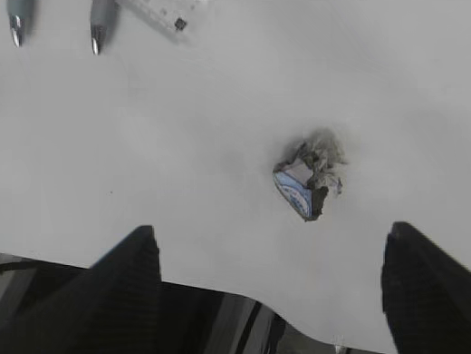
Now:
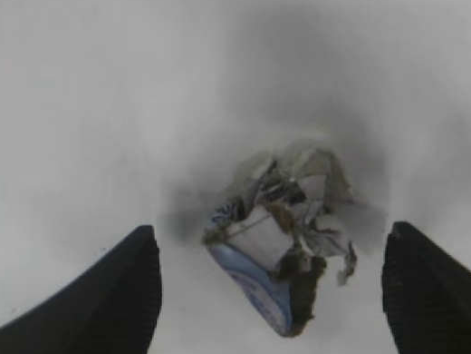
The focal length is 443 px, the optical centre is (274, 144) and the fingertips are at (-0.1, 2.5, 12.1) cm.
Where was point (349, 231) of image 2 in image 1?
[338, 173]
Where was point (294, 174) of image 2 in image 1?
[314, 147]
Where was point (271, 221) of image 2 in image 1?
[303, 164]
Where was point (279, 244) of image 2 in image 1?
[307, 172]
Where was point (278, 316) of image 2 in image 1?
[306, 207]
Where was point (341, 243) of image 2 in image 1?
[335, 179]
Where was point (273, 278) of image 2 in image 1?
[304, 188]
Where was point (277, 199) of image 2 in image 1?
[306, 157]
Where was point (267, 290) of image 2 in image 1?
[301, 194]
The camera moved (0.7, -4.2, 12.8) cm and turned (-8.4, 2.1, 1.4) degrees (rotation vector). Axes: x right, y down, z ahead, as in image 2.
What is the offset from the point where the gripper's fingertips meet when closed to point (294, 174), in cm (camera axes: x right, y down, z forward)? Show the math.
Same point in image 1: (314, 147)
Lens distortion: small
Without the rotation = (314, 147) rotated by (8.4, -2.1, -1.4) degrees = (297, 81)
Disparity in y = 81 - 174 = -93 px
Pixels from centre = 81 - 144 = -63 px
Depth = (focal length * move down - pixels from centre * move ahead) / disparity = (443 * (-4.2) - (-63) * 12.8) / (-93) = (-1860.6 - (-806.4)) / (-93) = -1054.2 / (-93) = 11.3 cm
Right of the camera = (x - centre x) * depth / focal length = (294 - 274) * 11.3 / 443 = 0.5 cm
Down from the camera = (y - centre y) * depth / focal length = (174 - 144) * 11.3 / 443 = 0.8 cm
Offset = (right, down, depth) - fingertips = (0.5, 0.8, 11.3) - (-0.1, 2.5, 12.1) = (0.6, -1.7, -0.8) cm
Between the fingers? no
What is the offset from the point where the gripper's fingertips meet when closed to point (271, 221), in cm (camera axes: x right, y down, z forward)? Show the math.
Same point in image 1: (303, 164)
Lens distortion: small
Without the rotation = (303, 164) rotated by (8.4, -2.1, -1.4) degrees = (286, 98)
Disparity in y = 98 - 221 = -123 px
Pixels from centre = 98 - 144 = -46 px
Depth = (focal length * move down - pixels from centre * move ahead) / disparity = (443 * (-4.2) - (-46) * 12.8) / (-123) = (-1860.6 - (-588.8)) / (-123) = -1271.8 / (-123) = 10.3 cm
Right of the camera = (x - centre x) * depth / focal length = (271 - 274) * 10.3 / 443 = -0.1 cm
Down from the camera = (y - centre y) * depth / focal length = (221 - 144) * 10.3 / 443 = 1.8 cm
Offset = (right, down, depth) - fingertips = (-0.1, 1.8, 10.3) - (-0.1, 2.5, 12.1) = (0.0, -0.7, -1.8) cm
Between the fingers? maybe
